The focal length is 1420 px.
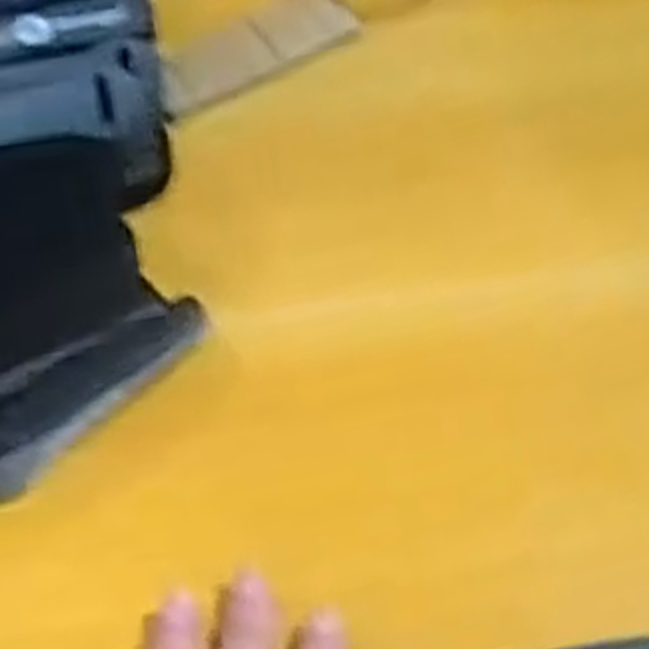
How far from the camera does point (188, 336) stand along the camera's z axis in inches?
18.90

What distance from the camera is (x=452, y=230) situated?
542 mm

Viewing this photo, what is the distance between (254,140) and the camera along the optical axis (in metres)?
0.556

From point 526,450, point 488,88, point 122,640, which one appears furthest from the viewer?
point 488,88

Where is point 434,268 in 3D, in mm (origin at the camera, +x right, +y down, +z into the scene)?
(41, -21, 526)

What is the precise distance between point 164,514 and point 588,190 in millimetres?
213

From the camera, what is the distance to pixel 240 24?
580 millimetres

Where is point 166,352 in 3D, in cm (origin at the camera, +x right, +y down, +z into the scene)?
(-5.3, 0.9, 47.6)

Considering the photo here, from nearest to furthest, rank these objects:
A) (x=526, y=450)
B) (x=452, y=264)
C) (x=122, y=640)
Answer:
(x=122, y=640) → (x=526, y=450) → (x=452, y=264)

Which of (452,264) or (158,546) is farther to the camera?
(452,264)

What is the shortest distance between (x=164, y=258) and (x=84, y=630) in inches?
5.71

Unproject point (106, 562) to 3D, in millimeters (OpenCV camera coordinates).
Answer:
(-68, 74, 440)

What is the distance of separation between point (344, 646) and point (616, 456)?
4.74 inches

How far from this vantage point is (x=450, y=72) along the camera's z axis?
1.925ft

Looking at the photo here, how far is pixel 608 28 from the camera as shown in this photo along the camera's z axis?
1.932 feet

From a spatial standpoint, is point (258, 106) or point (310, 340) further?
point (258, 106)

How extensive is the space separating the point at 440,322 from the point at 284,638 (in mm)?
145

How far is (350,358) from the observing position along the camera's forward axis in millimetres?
499

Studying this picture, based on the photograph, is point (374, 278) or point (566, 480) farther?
point (374, 278)

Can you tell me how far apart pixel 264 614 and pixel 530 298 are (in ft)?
0.542

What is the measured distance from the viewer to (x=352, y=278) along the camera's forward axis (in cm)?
52.2

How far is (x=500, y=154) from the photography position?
0.563 m

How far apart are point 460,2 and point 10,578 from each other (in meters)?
0.315
